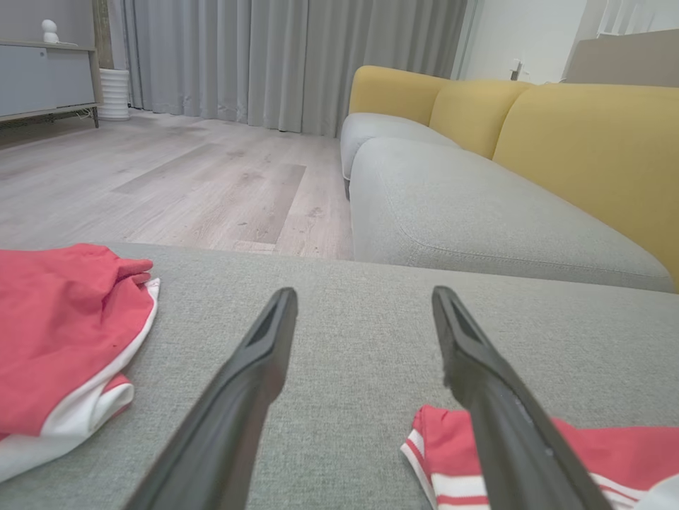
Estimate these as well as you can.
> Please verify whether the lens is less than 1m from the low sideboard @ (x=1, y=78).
no
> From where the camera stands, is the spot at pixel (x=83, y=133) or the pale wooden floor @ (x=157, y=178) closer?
pale wooden floor @ (x=157, y=178)
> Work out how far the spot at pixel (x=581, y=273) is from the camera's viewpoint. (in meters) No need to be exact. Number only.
0.56
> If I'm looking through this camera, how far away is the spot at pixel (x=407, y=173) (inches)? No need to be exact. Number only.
34
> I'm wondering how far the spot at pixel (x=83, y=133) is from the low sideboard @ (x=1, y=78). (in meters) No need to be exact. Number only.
0.62
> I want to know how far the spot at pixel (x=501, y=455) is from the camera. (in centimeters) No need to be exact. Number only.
6
